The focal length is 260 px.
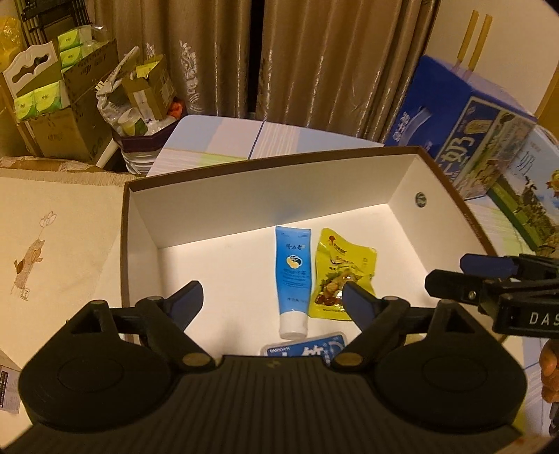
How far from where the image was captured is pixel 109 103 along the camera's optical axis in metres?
0.707

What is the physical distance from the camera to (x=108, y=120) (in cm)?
73.2

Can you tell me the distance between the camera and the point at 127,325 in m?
0.082

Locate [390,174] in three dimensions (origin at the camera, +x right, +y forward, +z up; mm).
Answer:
(154, 316, 63)

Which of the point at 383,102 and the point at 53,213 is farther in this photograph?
the point at 383,102

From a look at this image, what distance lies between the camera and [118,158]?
90.3 cm

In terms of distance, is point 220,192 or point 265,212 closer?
point 220,192

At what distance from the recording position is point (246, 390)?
49 millimetres

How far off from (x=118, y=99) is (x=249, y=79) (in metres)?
0.752

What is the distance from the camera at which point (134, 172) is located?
0.883 meters

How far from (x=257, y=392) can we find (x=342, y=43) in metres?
1.385

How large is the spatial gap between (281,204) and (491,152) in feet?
1.169

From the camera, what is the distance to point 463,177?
13.33 inches

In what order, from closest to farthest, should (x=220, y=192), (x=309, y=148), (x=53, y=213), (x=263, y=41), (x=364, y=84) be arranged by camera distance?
(x=220, y=192) < (x=309, y=148) < (x=53, y=213) < (x=263, y=41) < (x=364, y=84)

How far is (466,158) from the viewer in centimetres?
29.4

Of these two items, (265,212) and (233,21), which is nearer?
(265,212)

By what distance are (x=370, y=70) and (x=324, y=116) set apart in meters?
0.389

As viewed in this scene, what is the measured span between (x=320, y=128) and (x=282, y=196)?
129.1 centimetres

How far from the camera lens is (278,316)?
0.881 feet

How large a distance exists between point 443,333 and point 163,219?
26.0 cm

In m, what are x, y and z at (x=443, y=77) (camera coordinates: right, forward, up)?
(0.200, 0.222, 0.170)

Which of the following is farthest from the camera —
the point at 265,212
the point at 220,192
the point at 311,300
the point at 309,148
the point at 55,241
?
the point at 55,241

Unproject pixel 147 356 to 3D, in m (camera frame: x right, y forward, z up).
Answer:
(-0.033, 0.056, -0.035)
